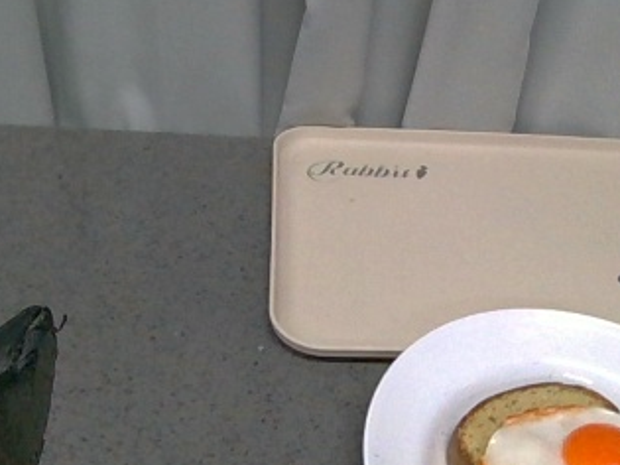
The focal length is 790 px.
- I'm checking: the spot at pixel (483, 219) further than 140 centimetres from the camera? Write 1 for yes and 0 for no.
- 0
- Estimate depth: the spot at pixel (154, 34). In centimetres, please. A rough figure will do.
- approximately 64 centimetres
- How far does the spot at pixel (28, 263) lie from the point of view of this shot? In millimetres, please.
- approximately 534 millimetres
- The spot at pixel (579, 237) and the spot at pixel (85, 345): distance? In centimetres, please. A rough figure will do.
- approximately 37 centimetres
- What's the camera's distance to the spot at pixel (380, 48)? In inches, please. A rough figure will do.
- approximately 26 inches
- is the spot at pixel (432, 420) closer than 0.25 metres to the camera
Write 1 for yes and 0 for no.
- 0
